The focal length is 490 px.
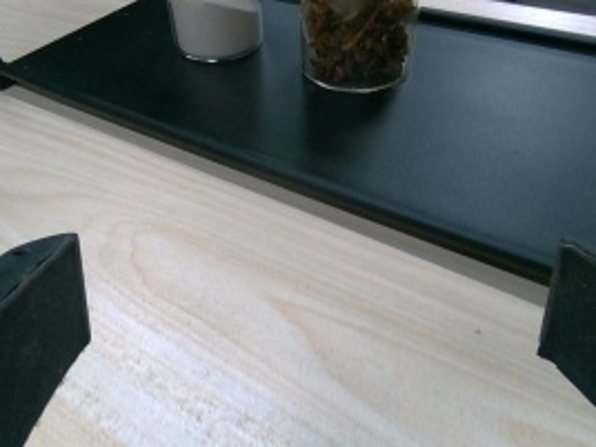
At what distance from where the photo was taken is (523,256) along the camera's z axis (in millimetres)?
182

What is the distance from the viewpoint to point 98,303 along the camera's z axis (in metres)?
0.182

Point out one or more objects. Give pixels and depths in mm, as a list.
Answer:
- shelf [519,141]: 242 mm

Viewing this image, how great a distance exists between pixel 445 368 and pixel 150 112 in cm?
19.8

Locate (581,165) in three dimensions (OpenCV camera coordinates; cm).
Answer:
(12.9, -2.7, 22.8)

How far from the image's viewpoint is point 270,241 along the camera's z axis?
0.205m

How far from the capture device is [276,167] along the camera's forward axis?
22.1 cm

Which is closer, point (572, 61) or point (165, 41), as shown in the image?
point (572, 61)

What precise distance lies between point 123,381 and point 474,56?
270mm

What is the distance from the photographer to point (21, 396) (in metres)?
0.066

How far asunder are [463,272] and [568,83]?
0.157 meters

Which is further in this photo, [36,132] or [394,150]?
[36,132]

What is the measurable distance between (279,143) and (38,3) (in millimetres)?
318

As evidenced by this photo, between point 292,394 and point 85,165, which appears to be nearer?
point 292,394

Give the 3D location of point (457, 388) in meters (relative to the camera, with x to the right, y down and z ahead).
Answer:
(0.051, 0.053, 0.160)

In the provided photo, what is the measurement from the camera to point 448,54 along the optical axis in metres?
0.307

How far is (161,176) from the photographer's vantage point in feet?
0.775

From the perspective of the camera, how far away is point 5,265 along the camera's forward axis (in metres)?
0.072
